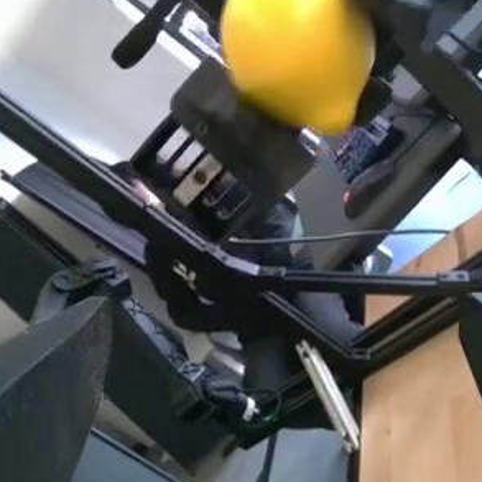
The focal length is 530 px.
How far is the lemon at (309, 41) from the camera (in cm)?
15.2
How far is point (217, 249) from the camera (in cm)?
70.2
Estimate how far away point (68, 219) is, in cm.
267.5
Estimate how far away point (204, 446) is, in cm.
304.9
